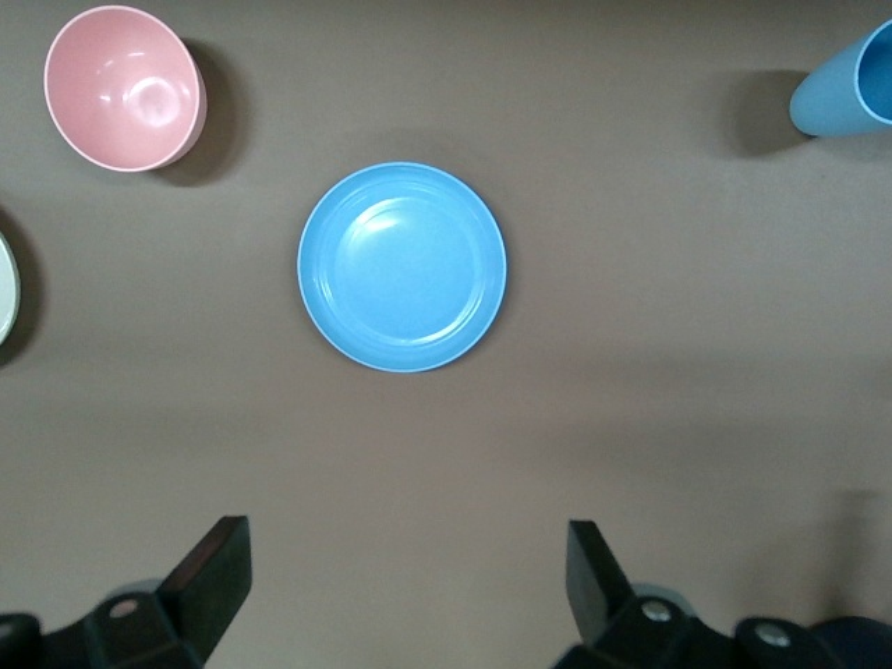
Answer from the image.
Vertical direction from the tool axis to the blue plate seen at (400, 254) in wrist view: up
TCP to the blue plate along tool axis: 37.8 cm
required lateral move for the blue plate: left
